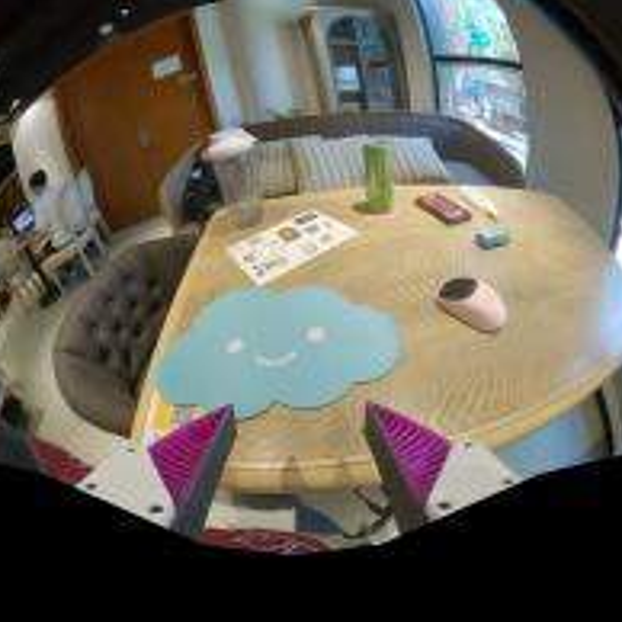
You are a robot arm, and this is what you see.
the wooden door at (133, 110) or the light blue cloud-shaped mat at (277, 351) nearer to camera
The light blue cloud-shaped mat.
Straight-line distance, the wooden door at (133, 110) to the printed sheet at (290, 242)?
Around 311.2 centimetres.
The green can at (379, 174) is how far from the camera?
Around 49.9 centimetres.
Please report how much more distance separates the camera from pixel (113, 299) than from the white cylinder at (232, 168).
Around 15.9 centimetres.
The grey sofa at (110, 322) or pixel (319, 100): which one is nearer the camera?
The grey sofa at (110, 322).
